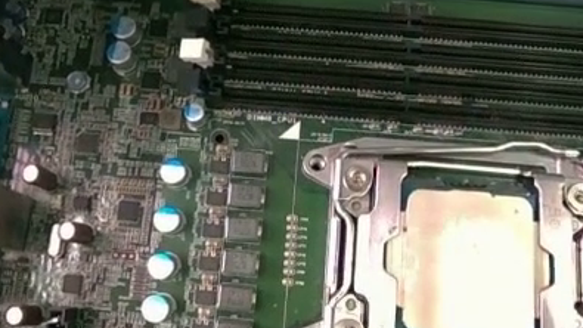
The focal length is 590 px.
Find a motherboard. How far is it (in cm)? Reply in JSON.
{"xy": [102, 228], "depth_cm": 18.7}
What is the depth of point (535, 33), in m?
0.198
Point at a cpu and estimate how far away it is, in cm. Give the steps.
Pixel: (465, 259)
Edge pixels: (383, 261), (534, 269)
Size in pixels = sqrt((534 - 383)^2 + (269 - 261)^2) = 151 px
Physical size: about 4.5 cm
Depth = focal length * physical size / size in pixels = 590 * 4.5 / 151 = 17.6 cm
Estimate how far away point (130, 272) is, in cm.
18.3
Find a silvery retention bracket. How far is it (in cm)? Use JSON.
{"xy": [378, 259], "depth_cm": 17.7}
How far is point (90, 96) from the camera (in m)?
0.198
